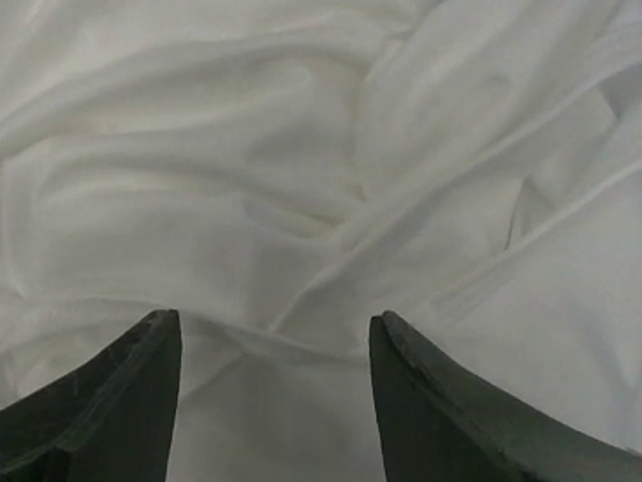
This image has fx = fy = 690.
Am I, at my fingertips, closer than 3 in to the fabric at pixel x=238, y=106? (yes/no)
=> yes
